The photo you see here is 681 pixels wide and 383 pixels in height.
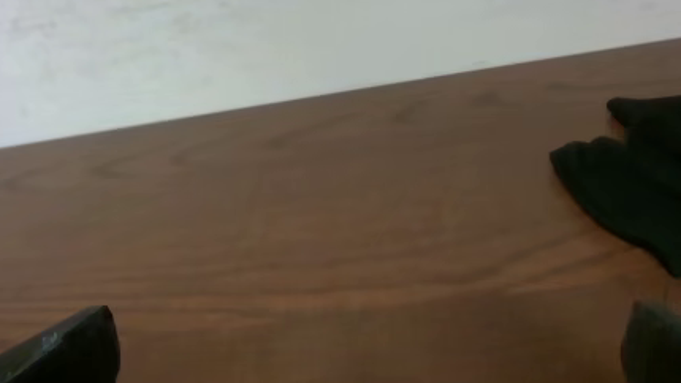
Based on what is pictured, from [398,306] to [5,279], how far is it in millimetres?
335

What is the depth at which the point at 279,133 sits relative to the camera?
0.56 meters

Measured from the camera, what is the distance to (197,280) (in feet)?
1.27

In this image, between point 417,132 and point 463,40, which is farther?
point 463,40

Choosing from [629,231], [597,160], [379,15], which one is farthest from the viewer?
[379,15]

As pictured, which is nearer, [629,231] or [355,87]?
[629,231]

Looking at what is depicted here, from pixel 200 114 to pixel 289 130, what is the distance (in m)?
0.15

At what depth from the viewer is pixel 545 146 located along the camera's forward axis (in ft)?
1.42

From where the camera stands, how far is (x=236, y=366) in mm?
314

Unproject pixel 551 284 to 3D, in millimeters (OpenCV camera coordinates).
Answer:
(128, 56, 308)

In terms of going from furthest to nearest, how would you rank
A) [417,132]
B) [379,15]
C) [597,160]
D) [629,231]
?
[379,15]
[417,132]
[597,160]
[629,231]

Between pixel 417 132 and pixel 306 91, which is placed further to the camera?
pixel 306 91

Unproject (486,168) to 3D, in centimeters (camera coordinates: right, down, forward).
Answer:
(12.3, -2.0, 42.3)

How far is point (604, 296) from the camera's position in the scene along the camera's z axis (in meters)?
0.29

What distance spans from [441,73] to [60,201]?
0.43 metres

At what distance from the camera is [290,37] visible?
22.98 inches

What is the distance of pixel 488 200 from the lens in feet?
1.27

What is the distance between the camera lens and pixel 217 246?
415mm

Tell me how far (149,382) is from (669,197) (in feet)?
1.14

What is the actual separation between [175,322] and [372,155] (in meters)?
0.22

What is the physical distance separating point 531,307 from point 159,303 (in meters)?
0.25

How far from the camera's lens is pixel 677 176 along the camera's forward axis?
331 mm

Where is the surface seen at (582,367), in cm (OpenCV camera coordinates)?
(12.2, 8.9, 25.9)
